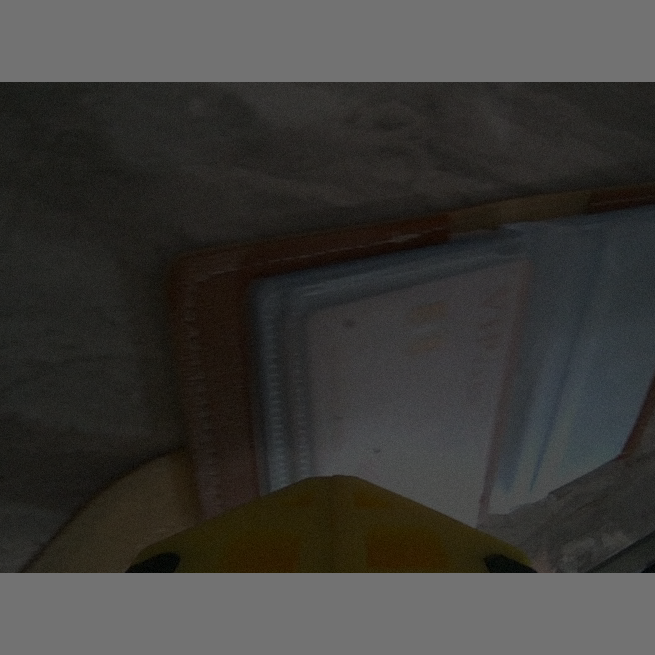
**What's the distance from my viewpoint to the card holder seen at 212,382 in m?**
0.090

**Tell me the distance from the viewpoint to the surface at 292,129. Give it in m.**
0.081

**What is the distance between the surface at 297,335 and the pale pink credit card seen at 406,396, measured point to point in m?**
0.031

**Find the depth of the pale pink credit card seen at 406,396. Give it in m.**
0.106

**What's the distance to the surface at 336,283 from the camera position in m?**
0.088

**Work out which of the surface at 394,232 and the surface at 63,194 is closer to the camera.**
surface at 63,194

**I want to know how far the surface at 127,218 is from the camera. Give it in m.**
0.075

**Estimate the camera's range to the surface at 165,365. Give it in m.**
0.089

